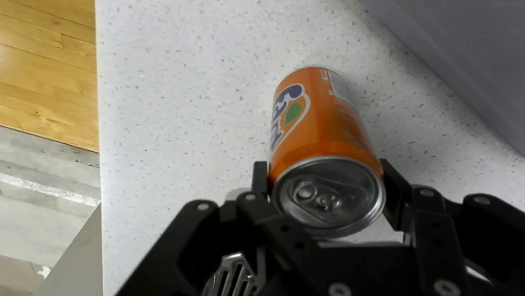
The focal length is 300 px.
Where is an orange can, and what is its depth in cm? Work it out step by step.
Location: (325, 175)
Opposite edges: (271, 157), (371, 147)
Apparent size = sqrt((371 - 271)^2 + (157 - 147)^2) = 100 px
Actual size: about 5.0 cm
Distance from the camera = focal length * actual size / apparent size = 300 * 5.0 / 100 = 15.0 cm
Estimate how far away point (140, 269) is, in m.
0.08
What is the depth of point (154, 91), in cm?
23.2
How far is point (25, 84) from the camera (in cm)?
123.5
